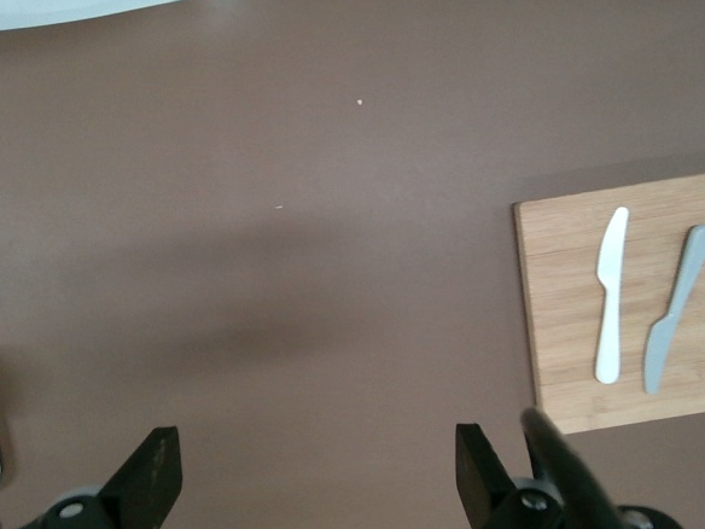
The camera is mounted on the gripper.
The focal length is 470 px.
1. Estimate depth: the spot at <208, 290>. I need it in mm. Just the number.
462
2. Between the spot at <433, 366> and the spot at <208, 290>, what's the distance, in mm? Just the number.
239
3. Give the 3D distance separating the spot at <193, 24> and the spot at <638, 243>. I need it in mm. Just the number.
478
4. The spot at <638, 243>: more than 800 mm from the lens or not? Write 1 for yes and 0 for no.
0
5. I want to know how far the spot at <433, 366> is from the camera. I need it in mm. Just the number.
477
6. What's the distance to the spot at <260, 263> from the camera position, in mm? Just the number.
461
7. Please give distance of the spot at <302, 459> from the spot at <260, 263>. I need it in mm. Just the number.
207
